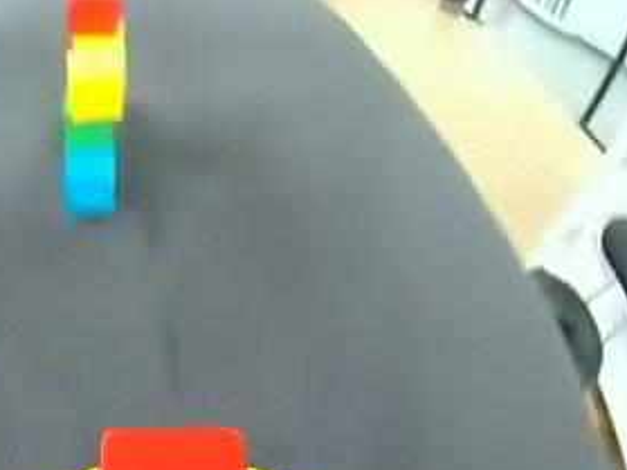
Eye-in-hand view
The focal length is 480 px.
Prompt: Checking: how far is the surface at column 192, row 208 from the surface at column 286, row 25, in inches?
Response: 14.3

Prompt: distance from camera to the surface at column 7, row 360, in inches?
Response: 7.6

Prompt: For this image, determine the depth of the surface at column 515, row 7. (Unit: inches)
Response: 166.8

Prompt: Please report the distance between the lens and the surface at column 473, row 385. (Unit: inches)
Response: 10.9

Prompt: How long would a straight line from the surface at column 569, row 127 to the surface at column 7, row 360 be, in inches?
Response: 141.6

Prompt: If you measured straight from the surface at column 473, row 385 to the surface at column 122, row 385 with a ruler, what would you get, in inches?
Response: 8.2

Prompt: Say which is nearer to the lens: the surface at column 569, row 127 or the surface at column 286, row 25.
Response: surface at column 286, row 25

Prompt: Okay, the surface at column 192, row 208 versus the surface at column 122, row 385: which one's closer to the camera?
Response: surface at column 122, row 385

